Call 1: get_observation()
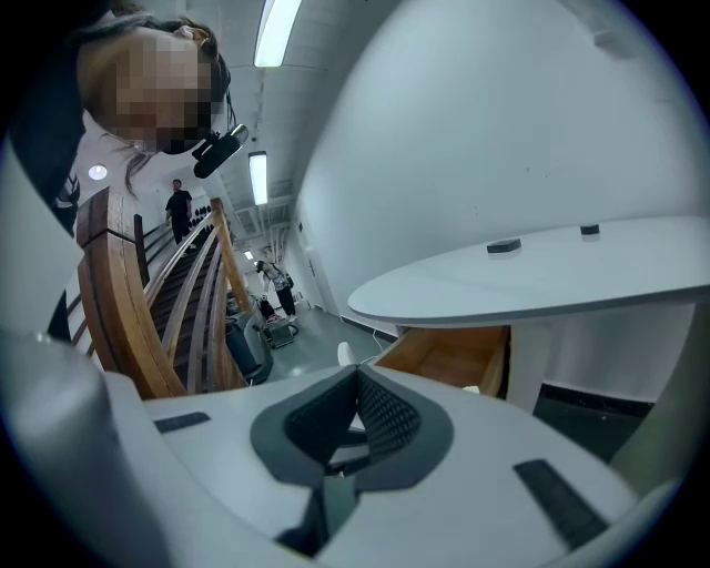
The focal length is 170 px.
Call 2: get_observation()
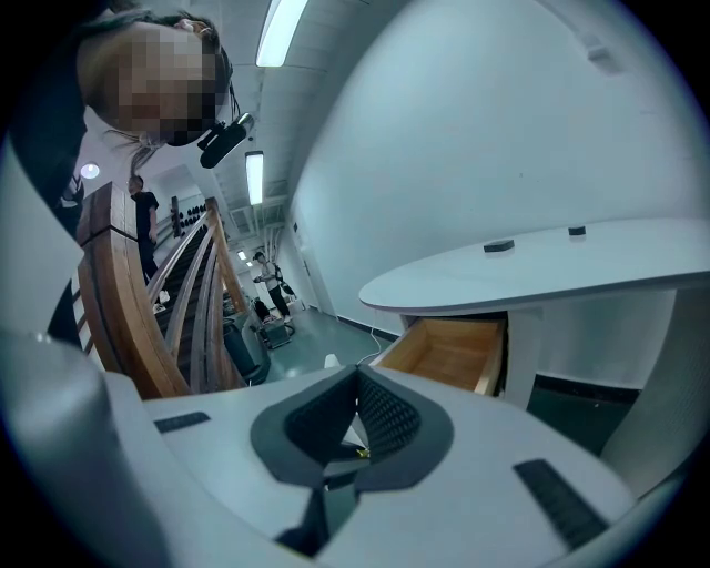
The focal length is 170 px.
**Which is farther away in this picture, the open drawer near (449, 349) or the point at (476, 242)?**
Looks like the point at (476, 242).

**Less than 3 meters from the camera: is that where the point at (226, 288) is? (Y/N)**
Y

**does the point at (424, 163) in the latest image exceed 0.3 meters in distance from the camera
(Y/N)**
Y

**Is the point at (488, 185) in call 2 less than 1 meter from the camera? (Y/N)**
Y

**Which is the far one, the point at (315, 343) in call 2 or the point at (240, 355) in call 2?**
The point at (315, 343) in call 2 lies farther out.

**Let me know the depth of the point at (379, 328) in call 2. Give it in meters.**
The camera is 1.75 meters from the point at (379, 328) in call 2.

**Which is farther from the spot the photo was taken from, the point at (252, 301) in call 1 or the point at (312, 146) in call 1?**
Farther: the point at (252, 301) in call 1

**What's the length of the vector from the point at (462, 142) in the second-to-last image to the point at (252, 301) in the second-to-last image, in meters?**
Roughly 3.07 meters.

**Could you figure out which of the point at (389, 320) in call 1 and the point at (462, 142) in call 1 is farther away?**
It would be the point at (462, 142) in call 1.

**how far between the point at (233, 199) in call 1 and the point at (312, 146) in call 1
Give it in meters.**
About 1.96 meters, straight-line.

